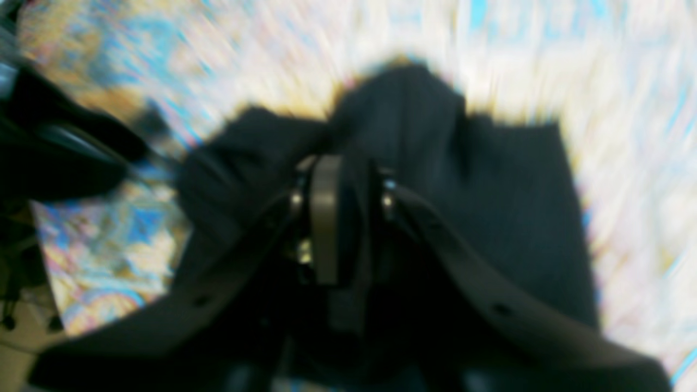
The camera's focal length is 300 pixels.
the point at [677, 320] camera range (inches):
5.3
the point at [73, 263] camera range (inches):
9.2
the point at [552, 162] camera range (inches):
6.2
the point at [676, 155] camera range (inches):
6.2
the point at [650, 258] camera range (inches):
5.8
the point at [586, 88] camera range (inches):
7.2
